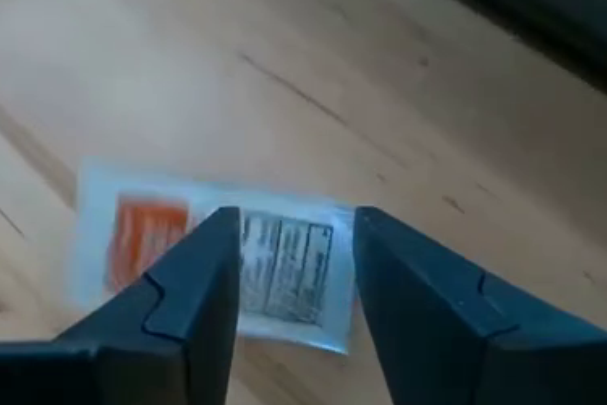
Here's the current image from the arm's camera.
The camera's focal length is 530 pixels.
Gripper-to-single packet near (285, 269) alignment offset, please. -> Left: 0.4 cm, then down: 1.2 cm.
